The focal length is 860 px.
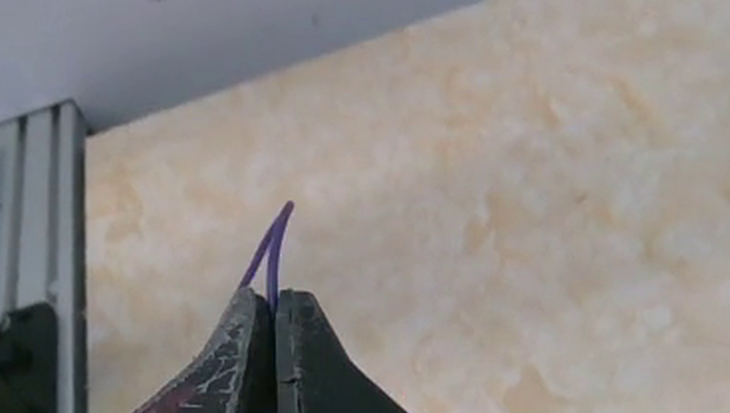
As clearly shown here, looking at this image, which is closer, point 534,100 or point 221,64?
point 534,100

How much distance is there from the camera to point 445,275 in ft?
1.659

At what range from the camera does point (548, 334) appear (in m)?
0.466

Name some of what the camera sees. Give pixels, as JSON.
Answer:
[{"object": "purple cable", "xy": [272, 245]}]

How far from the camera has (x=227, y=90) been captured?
0.660 metres

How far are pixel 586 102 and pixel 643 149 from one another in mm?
55

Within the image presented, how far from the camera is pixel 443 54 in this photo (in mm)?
630

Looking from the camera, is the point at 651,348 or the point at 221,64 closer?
the point at 651,348

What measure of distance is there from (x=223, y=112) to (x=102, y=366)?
8.61 inches

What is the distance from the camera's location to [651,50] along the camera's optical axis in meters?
0.586

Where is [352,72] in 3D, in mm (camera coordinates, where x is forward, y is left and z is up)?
(640, 11, 100)

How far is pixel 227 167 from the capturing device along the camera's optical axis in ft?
1.985

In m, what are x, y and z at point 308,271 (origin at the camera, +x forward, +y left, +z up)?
(0.529, 0.036, -0.039)

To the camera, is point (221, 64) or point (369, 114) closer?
point (369, 114)

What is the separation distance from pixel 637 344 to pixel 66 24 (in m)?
0.468

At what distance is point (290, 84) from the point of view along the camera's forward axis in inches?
25.50

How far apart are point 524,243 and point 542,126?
0.095m

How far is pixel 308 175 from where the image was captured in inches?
22.88
